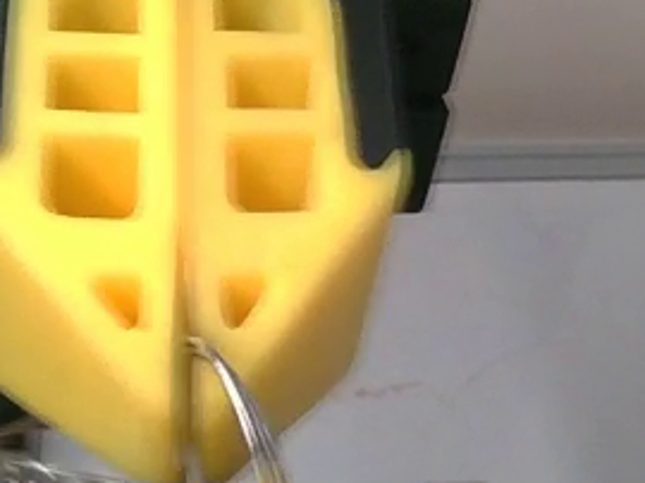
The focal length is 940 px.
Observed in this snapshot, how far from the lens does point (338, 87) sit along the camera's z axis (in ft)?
0.360

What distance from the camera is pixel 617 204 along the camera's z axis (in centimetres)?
74.5

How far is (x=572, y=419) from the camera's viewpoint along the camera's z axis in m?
0.592

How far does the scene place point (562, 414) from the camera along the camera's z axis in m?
0.595

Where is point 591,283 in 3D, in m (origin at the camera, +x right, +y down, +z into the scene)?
(0.190, 0.029, 0.679)

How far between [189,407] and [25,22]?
0.048m

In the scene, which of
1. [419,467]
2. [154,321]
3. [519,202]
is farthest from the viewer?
[519,202]

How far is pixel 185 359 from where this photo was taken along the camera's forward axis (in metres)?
0.092

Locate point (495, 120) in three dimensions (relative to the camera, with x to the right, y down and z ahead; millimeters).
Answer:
(153, -108, 844)

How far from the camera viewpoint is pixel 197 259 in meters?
0.096

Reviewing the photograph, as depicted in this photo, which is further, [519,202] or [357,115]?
[519,202]

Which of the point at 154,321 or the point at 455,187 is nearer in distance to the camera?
the point at 154,321

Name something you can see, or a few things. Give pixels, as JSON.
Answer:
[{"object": "keyring", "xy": [249, 424]}]

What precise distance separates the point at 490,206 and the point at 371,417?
0.225 metres

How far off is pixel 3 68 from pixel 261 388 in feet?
0.150

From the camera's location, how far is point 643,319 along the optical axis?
65.8cm

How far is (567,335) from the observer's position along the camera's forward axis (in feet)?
2.103
